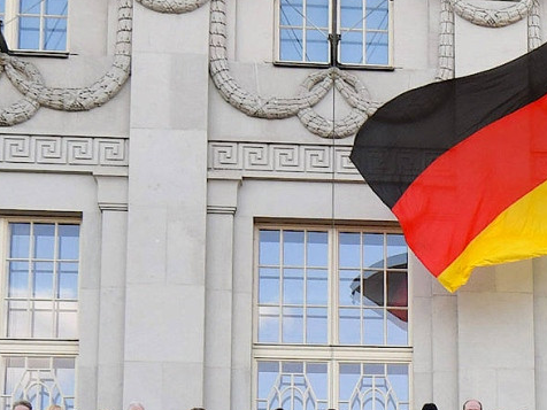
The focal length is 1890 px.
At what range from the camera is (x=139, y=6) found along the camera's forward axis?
20.5 m

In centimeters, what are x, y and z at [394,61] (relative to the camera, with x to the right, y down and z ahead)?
(133, -158, 2083)

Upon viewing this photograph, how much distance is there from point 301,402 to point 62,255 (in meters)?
2.98

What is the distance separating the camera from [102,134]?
66.4ft

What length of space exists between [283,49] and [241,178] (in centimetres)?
164

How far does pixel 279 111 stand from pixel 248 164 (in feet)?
2.19

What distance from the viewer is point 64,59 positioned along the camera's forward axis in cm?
2049

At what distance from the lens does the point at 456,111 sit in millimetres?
19071

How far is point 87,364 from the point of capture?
19.6 metres

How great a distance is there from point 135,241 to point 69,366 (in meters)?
1.49

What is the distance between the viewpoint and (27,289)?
20.0 meters

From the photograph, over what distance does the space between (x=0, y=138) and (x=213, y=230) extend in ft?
8.08

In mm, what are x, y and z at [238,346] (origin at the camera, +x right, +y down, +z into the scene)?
(-368, 1483, 19817)

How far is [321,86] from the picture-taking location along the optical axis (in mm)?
20507

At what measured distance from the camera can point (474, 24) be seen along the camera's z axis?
2074cm

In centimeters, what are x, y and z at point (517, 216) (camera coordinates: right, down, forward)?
(244, 11, 1883)

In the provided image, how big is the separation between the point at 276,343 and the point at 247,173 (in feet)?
6.06

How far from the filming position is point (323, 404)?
1990cm
